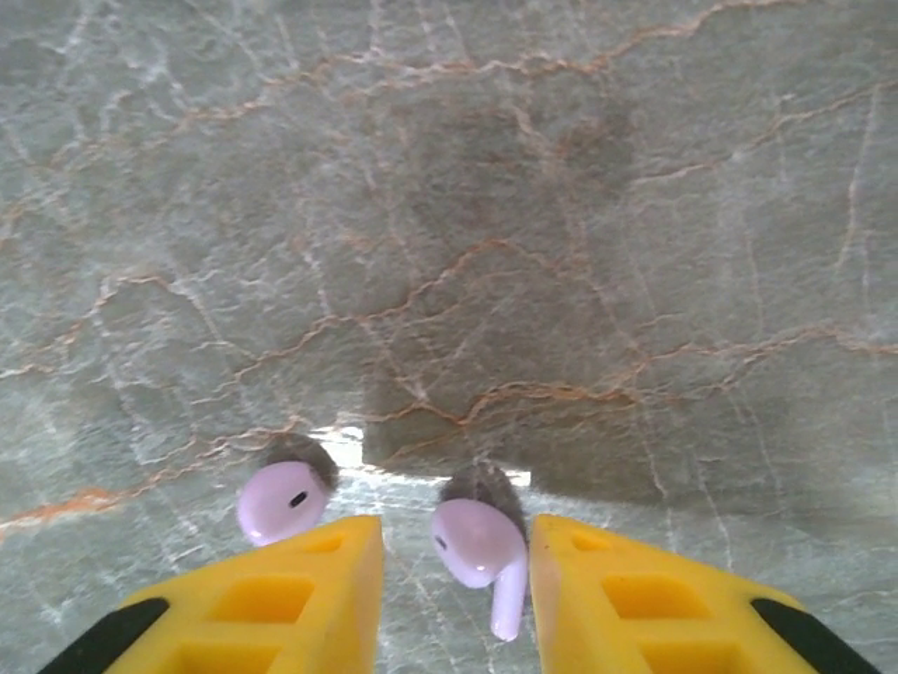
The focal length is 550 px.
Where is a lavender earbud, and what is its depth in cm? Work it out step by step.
Position in the image: (282, 501)
Opposite edges: (253, 543), (321, 448)
Span in pixels = √((321 - 253)² + (543 - 448)²) = 117 px
Actual span ≈ 2.1 cm
Depth = focal length × actual span / span in pixels = 550 × 2.1 / 117 = 9.9 cm
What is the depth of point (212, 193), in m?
0.097
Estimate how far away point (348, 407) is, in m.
0.105
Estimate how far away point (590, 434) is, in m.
0.100
